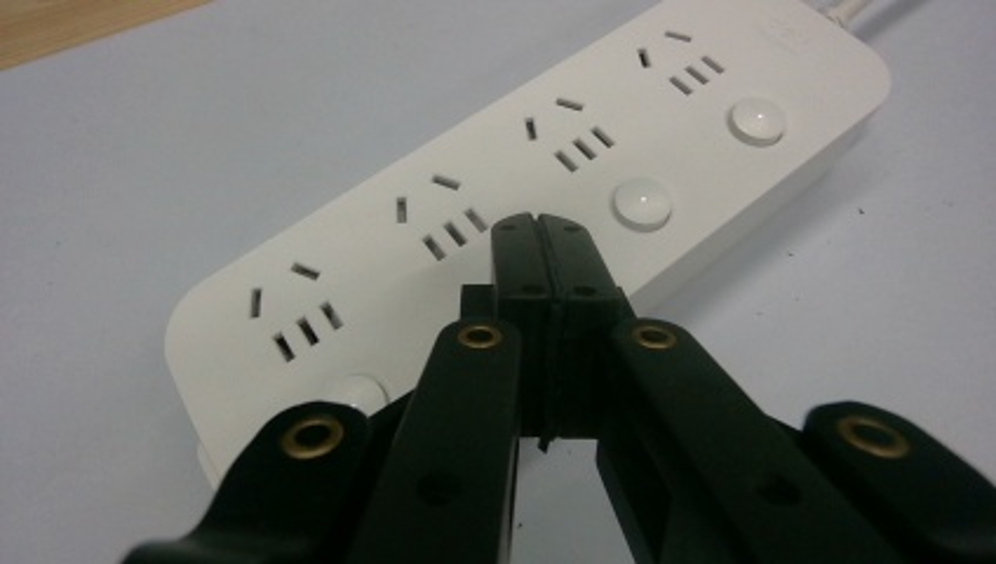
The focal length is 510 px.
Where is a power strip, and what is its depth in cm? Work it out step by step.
Position in the image: (680, 128)
Edge pixels: (198, 430), (850, 38)
Apparent span = sqrt((850 - 198)**2 + (430 - 38)**2) = 761 px
True span ~ 19.8 cm
Depth = focal length * true span / apparent span = 510 * 19.8 / 761 = 13.3 cm
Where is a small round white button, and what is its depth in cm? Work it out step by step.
Position in the image: (759, 123)
Edge pixels: (729, 122), (785, 122)
Apparent span = 785 - 729 = 56 px
True span ~ 1.5 cm
Depth = focal length * true span / apparent span = 510 * 1.5 / 56 = 13.7 cm
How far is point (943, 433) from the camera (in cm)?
13.4
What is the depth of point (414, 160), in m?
0.135
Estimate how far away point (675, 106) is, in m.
0.139
